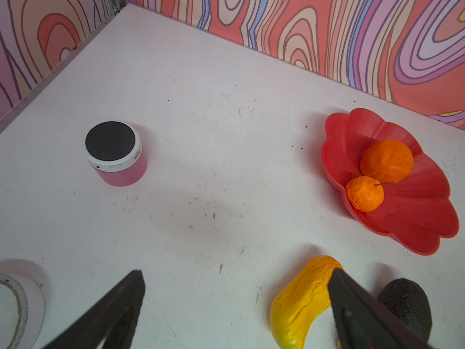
Which way should the smaller orange at (366, 194) slide to get closer to the centre of the photo, right or left?
1) left 2) right

1

If the gripper's shell got scuffed by the smaller orange at (366, 194), which side, left or right in the camera's view, would the scuff most likely be on?
1) right 2) left

1

If you ran np.fliplr on the photo, which side would the red scalloped fruit bowl at (416, 217) appear on, left or right?
1) left 2) right

1

Pushing the dark oval fruit at (402, 296) from its right side in the image, would it travel toward the middle or the edge of the photo?
1) the edge 2) the middle

2

A scanner reads this picture one horizontal line at a time, beginning with the bottom line. Which of the smaller orange at (366, 194) or the dark oval fruit at (402, 296) does it reach first?
1) the smaller orange 2) the dark oval fruit

2

